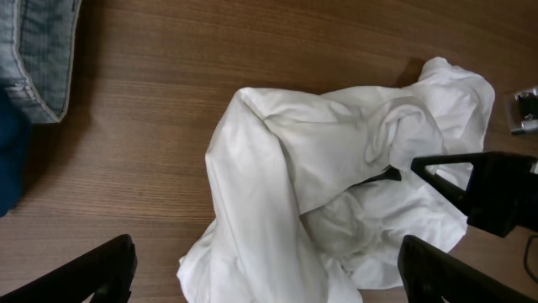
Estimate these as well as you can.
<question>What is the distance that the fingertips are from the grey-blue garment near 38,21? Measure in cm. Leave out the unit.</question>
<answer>27.3</answer>
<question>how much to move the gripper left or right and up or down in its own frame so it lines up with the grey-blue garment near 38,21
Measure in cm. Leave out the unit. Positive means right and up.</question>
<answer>(-19.3, 7.1)</answer>
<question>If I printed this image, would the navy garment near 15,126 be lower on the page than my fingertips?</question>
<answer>No</answer>
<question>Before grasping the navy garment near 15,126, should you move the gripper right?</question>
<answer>No</answer>
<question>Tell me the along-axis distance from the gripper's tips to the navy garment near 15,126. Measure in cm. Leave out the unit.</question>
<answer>11.4</answer>
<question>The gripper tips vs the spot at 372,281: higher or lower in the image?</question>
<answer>Higher</answer>
